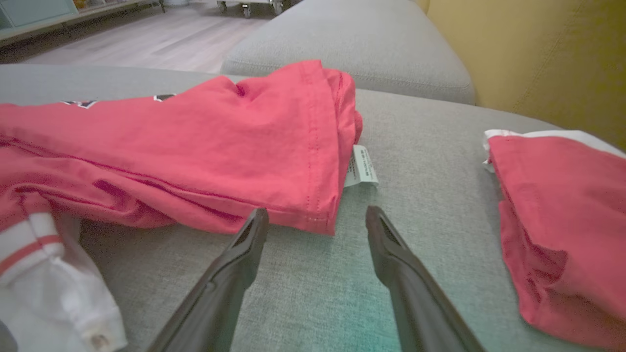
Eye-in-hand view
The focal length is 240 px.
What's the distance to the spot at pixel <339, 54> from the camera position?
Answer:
Approx. 19.1 inches
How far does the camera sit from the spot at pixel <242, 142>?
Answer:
Approx. 5.6 inches
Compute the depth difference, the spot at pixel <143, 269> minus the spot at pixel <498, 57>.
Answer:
Approx. -12.8 inches
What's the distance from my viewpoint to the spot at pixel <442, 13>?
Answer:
Approx. 34.3 inches
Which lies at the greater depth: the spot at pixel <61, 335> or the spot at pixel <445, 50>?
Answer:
The spot at pixel <445, 50>
